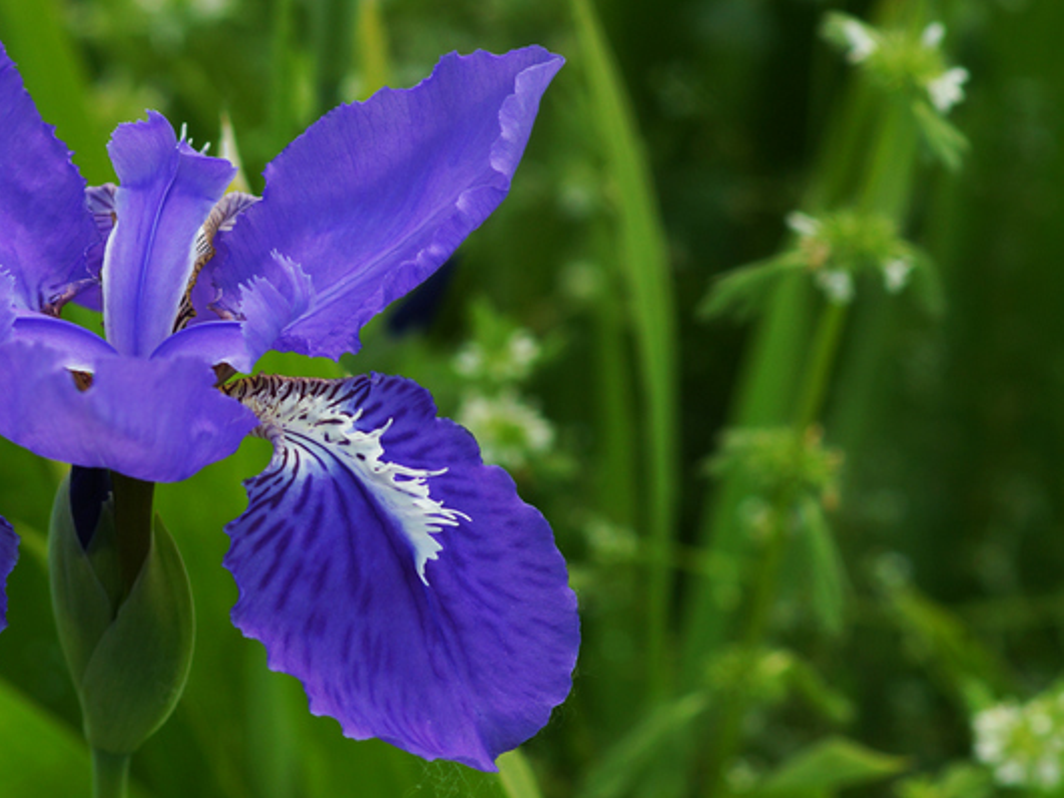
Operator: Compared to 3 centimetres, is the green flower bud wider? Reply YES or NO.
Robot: NO
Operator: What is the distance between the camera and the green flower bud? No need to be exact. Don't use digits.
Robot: twenty-one centimetres
